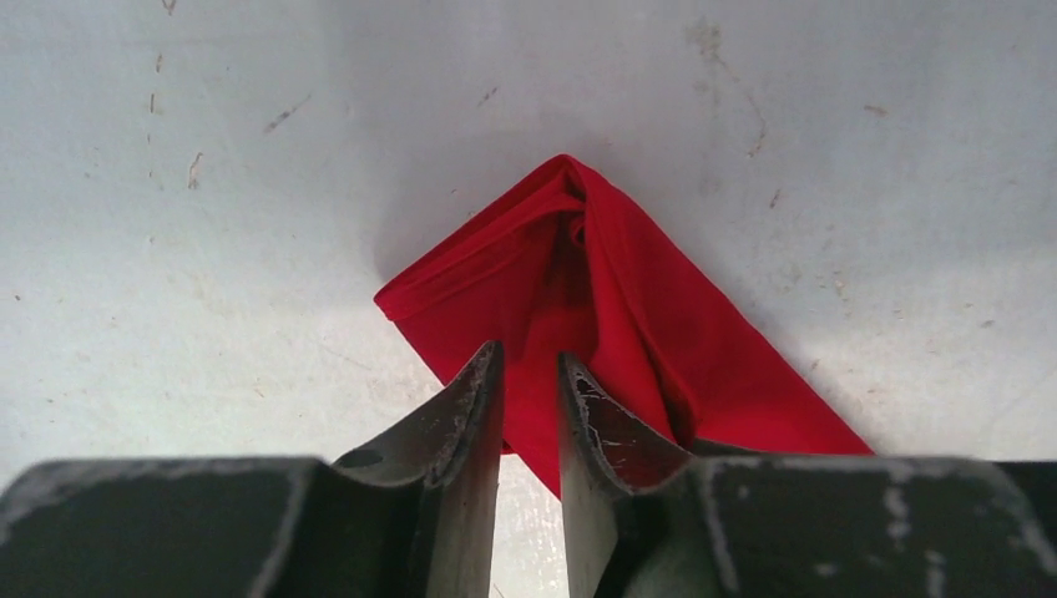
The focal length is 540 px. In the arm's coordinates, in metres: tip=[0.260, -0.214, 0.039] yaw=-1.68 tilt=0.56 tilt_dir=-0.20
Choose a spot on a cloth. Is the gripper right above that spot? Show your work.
Cloth: at (560, 274)
Spot straight below the gripper: (521, 330)
Gap right in the image ≈ 0.013 m
Gap up in the image ≈ 0.019 m
Image right, in the arm's axes = (cos(yaw), sin(yaw)) = (cos(-1.68), sin(-1.68)) = (-0.109, -0.994)
Image up, in the arm's axes = (-sin(yaw), cos(yaw)) = (0.994, -0.109)
Move = gap right × image right + gap up × image up = 0.013 × (-0.109, -0.994) + 0.019 × (0.994, -0.109) = (0.017, -0.015) m
Target = tip + move = (0.260, -0.214) + (0.017, -0.015) = (0.277, -0.229) m
Distance to move = √(0.017² + (-0.015)²) = 0.023 m
Lined up (within 0.02 m)? 0.023 ≥ 0.02, so no
